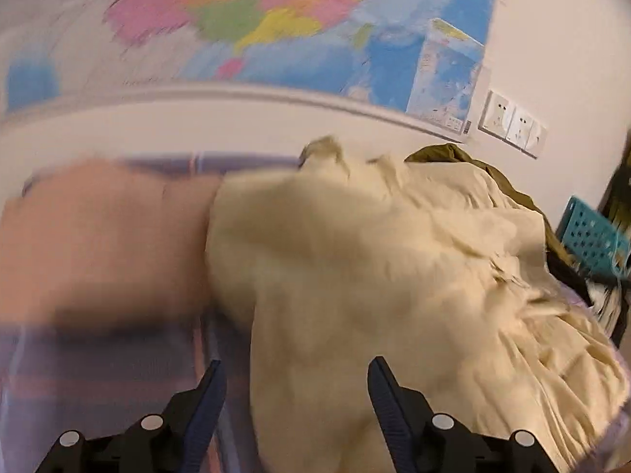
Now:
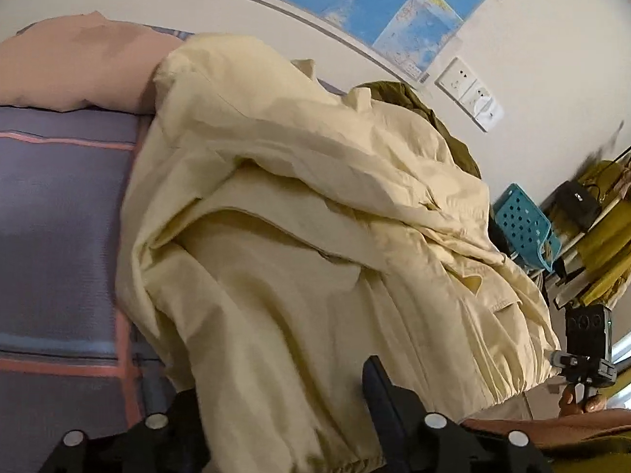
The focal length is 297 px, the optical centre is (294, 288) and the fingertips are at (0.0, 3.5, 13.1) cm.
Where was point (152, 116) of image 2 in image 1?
[204, 318]
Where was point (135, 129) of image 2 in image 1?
[191, 351]
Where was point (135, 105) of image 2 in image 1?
[181, 309]
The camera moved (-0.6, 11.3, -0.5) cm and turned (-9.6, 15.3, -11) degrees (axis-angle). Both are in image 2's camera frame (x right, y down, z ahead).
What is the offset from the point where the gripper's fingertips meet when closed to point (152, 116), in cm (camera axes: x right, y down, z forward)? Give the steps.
In image 1: (204, 318)
Lens distortion: too large to triangulate
Depth by eye ≈ 18.9 cm
Right of the camera ≈ -11.3 cm
Down from the camera ≈ -13.8 cm
From the fingertips = (right, down, depth) - fingertips = (-11.3, -13.8, 18.9) - (0.0, 3.5, 13.1) = (-11.3, -17.3, 5.8) cm
Would the fingertips close on that exact spot? no
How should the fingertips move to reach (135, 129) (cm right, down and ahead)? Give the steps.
In image 1: (191, 351)
Lens distortion: too large to triangulate
Depth by eye ≈ 16.9 cm
Right of the camera ≈ -11.5 cm
Down from the camera ≈ -11.4 cm
From the fingertips = (right, down, depth) - fingertips = (-11.5, -11.4, 16.9) - (0.0, 3.5, 13.1) = (-11.5, -14.9, 3.8) cm
Would the fingertips close on that exact spot? no
